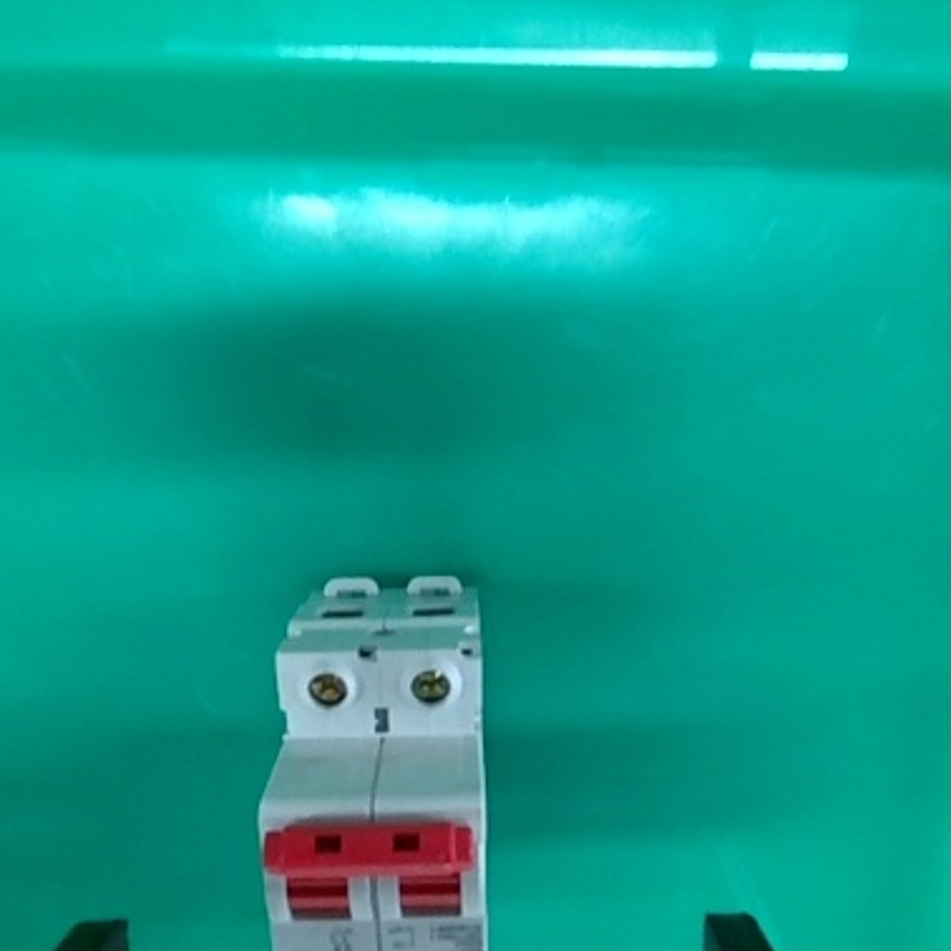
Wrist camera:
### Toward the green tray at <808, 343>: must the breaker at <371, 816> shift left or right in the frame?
Right.

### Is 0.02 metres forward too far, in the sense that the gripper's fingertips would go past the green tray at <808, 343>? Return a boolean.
False

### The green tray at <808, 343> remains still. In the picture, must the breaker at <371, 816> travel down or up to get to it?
Up.

